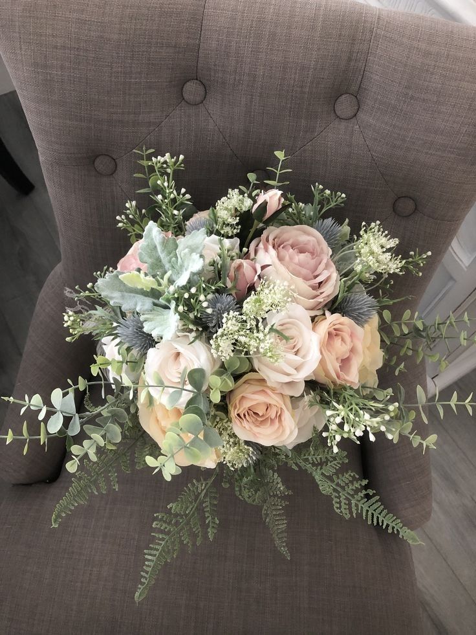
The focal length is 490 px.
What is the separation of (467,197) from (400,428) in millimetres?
324

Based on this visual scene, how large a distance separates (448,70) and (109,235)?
0.49 m

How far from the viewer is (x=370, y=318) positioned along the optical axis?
0.52 metres

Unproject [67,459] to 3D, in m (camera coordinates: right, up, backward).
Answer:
(-0.29, -0.24, -0.83)

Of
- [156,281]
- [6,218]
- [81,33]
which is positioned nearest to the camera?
[156,281]

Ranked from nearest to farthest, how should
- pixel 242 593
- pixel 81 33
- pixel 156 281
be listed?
1. pixel 156 281
2. pixel 81 33
3. pixel 242 593

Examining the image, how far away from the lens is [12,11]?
1.84ft

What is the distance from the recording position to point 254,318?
468 millimetres

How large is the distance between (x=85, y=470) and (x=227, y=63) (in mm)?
647

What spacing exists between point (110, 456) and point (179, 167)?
13.7 inches

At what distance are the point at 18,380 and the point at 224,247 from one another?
20.4 inches

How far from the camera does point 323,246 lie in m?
0.51

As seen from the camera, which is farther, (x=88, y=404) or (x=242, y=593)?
(x=242, y=593)

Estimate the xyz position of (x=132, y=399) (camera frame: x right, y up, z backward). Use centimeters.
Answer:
(-13, -10, -58)

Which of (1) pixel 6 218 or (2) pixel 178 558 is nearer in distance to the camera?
(2) pixel 178 558

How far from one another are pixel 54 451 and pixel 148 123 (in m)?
0.54

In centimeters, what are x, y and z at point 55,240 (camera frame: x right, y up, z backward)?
(-54, 23, -143)

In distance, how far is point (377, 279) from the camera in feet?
2.38

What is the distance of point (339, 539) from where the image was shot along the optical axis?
0.77 metres

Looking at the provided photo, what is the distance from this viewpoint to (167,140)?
633mm

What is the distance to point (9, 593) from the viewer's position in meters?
0.73

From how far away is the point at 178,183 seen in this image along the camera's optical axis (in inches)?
26.2

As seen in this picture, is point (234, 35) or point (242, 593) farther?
point (242, 593)
